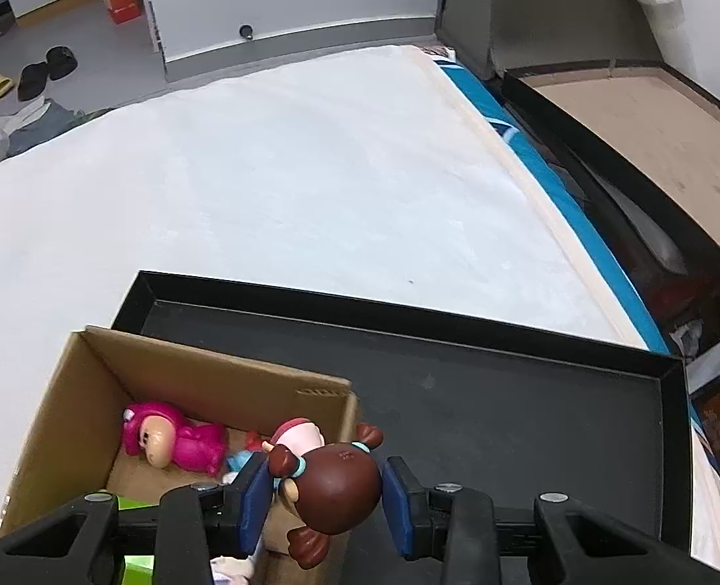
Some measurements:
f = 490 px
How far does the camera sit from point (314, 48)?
Depth: 144.9 cm.
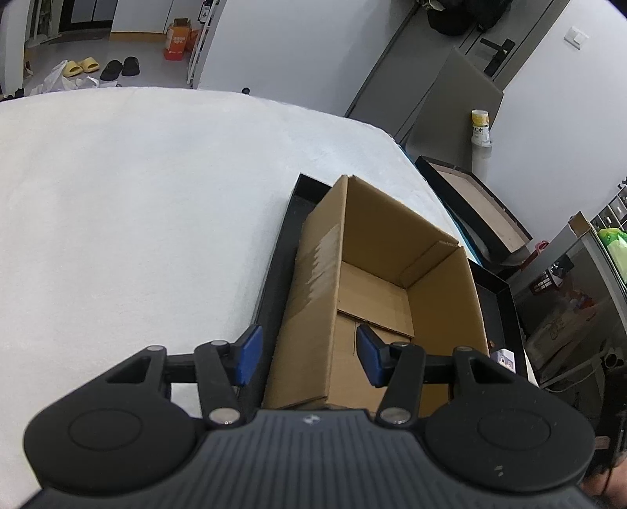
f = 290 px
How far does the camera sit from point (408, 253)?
Depth: 29.8 cm.
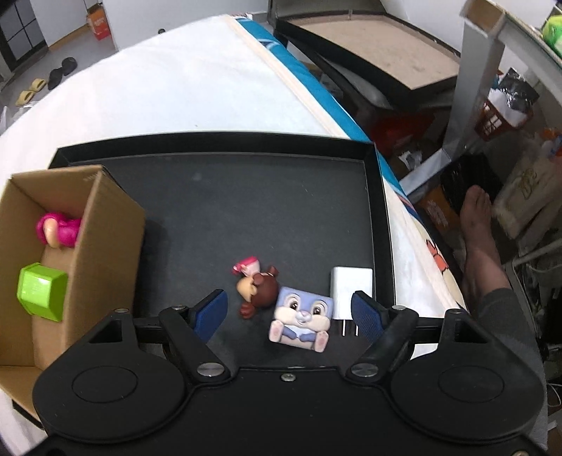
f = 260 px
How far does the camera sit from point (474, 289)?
Depth: 37.6 cm.
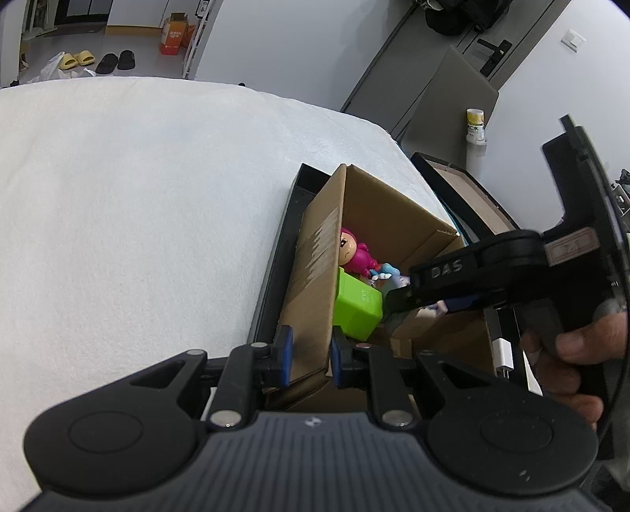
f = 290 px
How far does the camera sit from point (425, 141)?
Depth: 82.5 cm.
